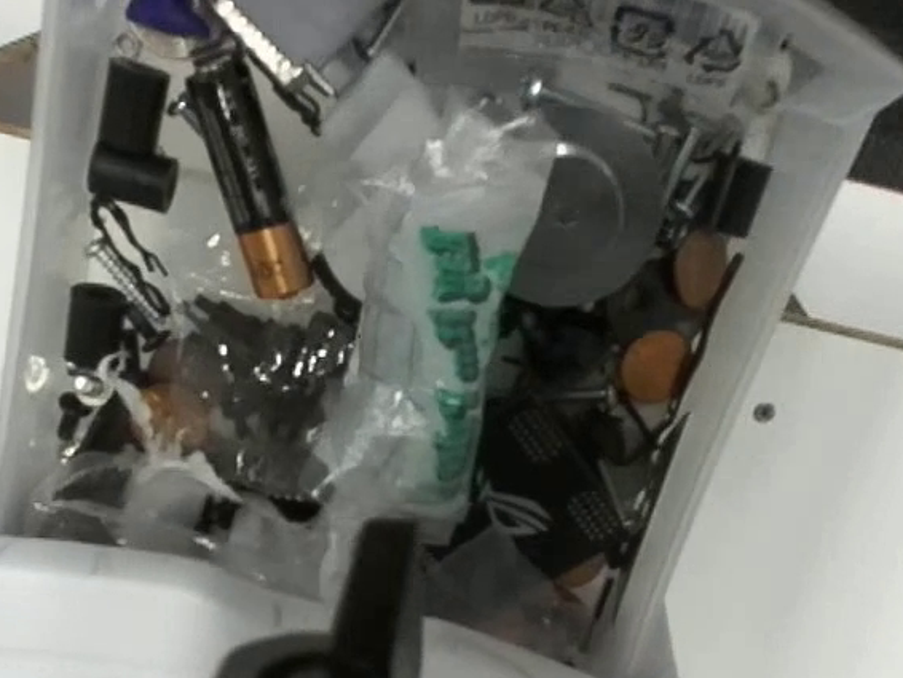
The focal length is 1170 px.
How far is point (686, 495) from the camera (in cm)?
27.3
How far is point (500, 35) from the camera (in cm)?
24.0
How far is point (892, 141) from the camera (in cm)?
115.2
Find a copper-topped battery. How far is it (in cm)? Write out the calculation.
Location: (246, 168)
Edges: (209, 57), (289, 295)
Size in pixels = sqrt((289 - 209)**2 + (295 - 57)**2) = 251 px
Physical size ~ 5.1 cm
Depth = focal length * physical size / size in pixels = 1170 * 5.1 / 251 = 23.8 cm
